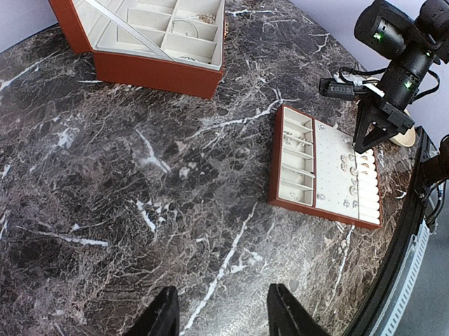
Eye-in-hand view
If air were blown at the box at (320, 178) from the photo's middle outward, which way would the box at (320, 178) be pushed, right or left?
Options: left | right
right
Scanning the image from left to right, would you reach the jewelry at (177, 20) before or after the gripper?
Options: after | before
before
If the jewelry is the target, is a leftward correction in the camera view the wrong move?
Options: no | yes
no
